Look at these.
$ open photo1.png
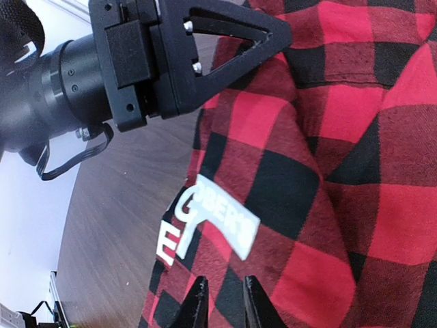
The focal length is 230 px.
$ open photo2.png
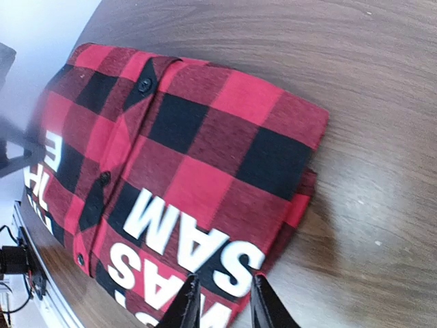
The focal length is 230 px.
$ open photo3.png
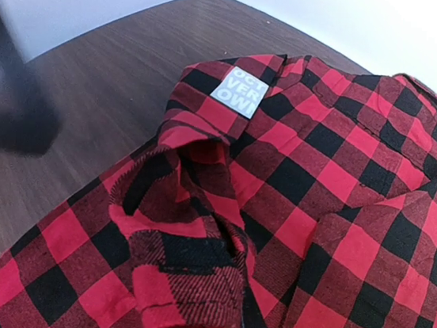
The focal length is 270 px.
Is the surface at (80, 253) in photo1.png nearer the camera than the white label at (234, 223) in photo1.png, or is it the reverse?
white label at (234, 223) in photo1.png
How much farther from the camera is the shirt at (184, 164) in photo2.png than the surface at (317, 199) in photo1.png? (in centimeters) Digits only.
5.0
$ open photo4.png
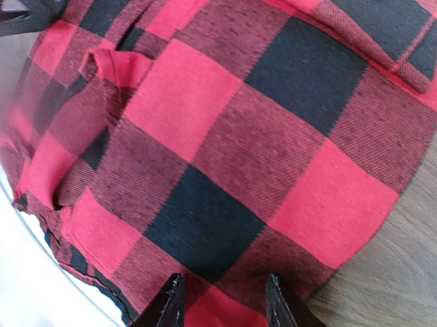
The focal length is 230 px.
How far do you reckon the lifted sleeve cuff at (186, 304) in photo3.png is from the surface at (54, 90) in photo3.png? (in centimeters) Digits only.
36.8
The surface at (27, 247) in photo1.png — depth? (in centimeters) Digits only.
45.3
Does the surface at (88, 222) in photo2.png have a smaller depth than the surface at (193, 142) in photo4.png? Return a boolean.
False
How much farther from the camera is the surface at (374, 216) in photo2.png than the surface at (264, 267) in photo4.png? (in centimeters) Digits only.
4.1
